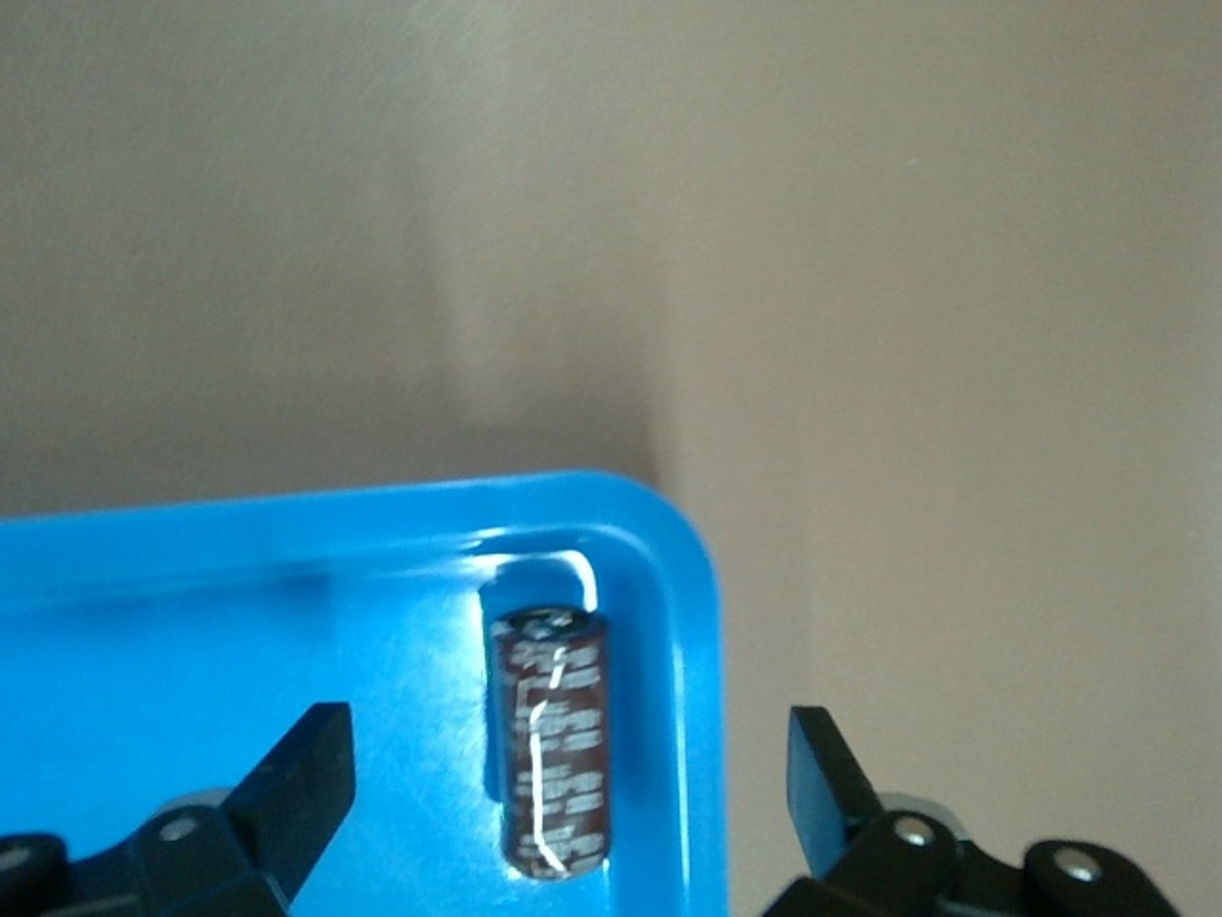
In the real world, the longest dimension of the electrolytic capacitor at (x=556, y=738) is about 0.067 meters.
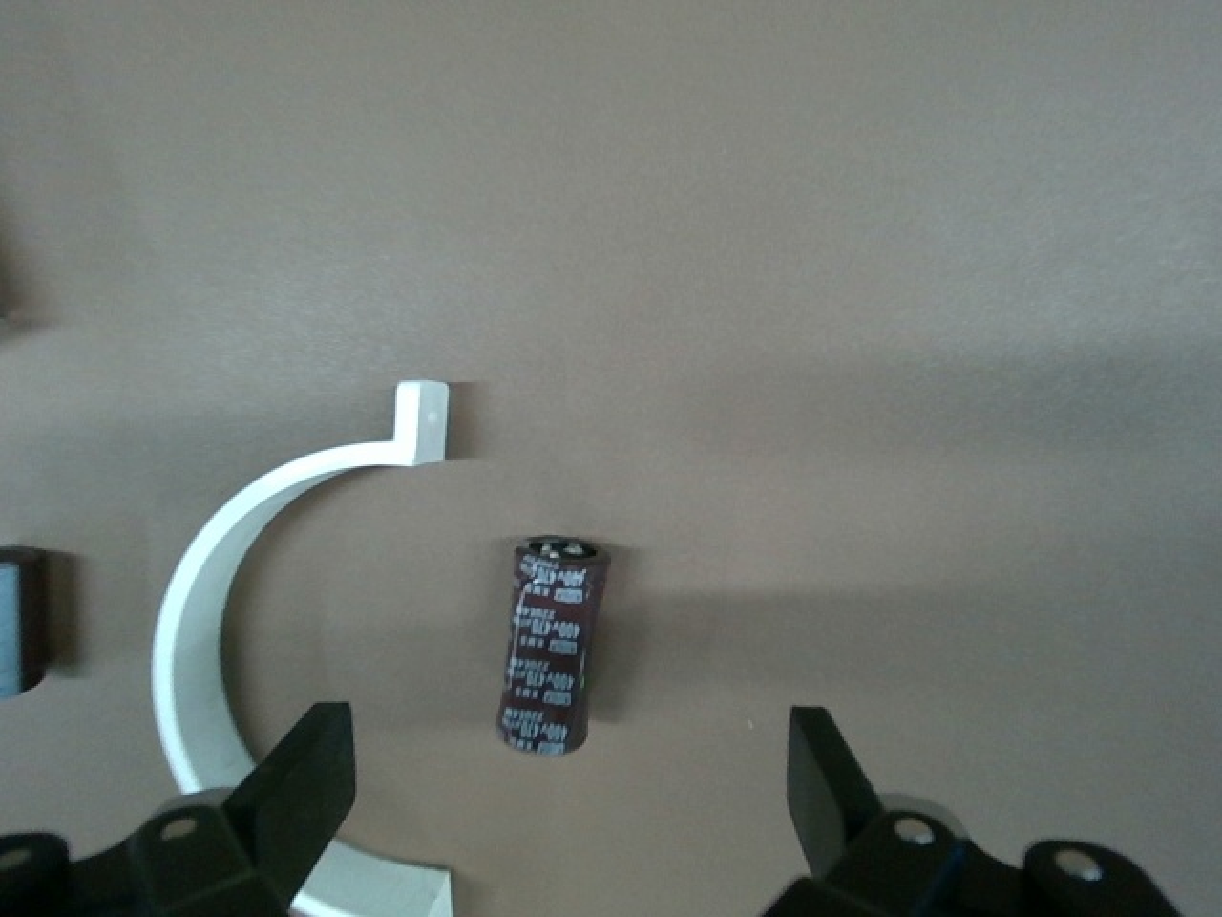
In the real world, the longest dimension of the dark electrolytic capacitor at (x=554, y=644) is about 0.065 meters.
